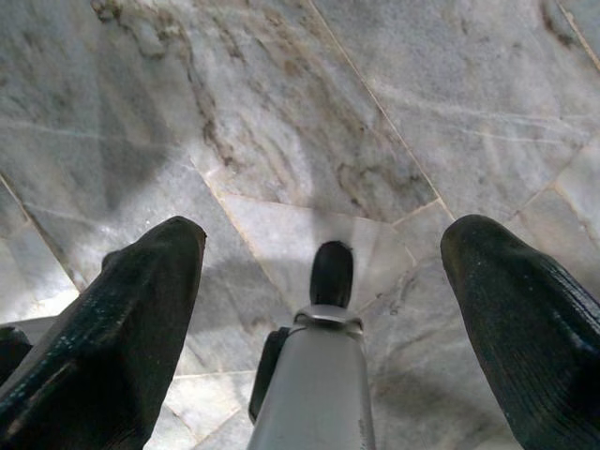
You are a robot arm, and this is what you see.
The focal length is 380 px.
### Which one is more in the foreground, point (256, 200) or point (518, 423)?
point (518, 423)

### Which one is more in the foreground, point (165, 374) or point (23, 188)?
point (165, 374)

### Distance of point (107, 43) from the lens? Use inches. Number only.
25.2

### Under 20 inches from the camera, point (173, 142)? Yes or no?
no

### distance from point (365, 275) to point (165, 374)? Use inches. Number only.
23.3

### how far is it point (107, 43) to point (256, 200)
Use inches. Number only.
14.6

### What's the distance from my viewpoint to point (365, 275)? Use inches. Number only.
25.5

### Measure how far point (173, 142) and point (518, 423) are from each other. Use inches. Number only.
25.9

